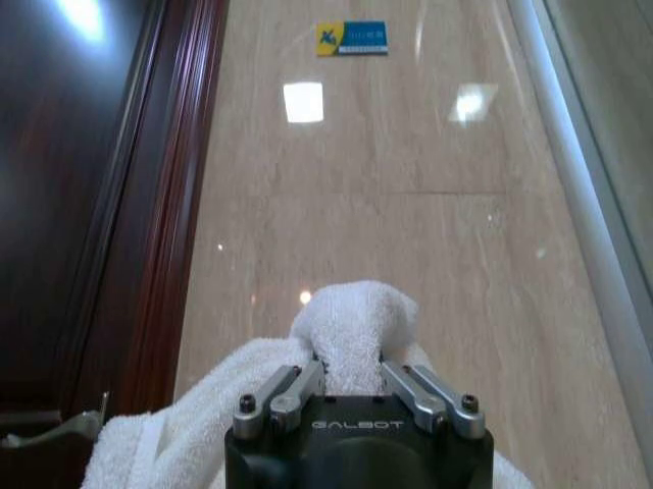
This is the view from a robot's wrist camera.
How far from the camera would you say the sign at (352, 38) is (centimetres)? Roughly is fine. 56
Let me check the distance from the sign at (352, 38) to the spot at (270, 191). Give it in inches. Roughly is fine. 10
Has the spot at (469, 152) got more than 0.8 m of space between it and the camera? no
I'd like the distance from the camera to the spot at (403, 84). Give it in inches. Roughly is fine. 21
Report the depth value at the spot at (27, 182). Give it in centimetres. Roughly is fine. 55
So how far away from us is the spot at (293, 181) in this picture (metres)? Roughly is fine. 0.46
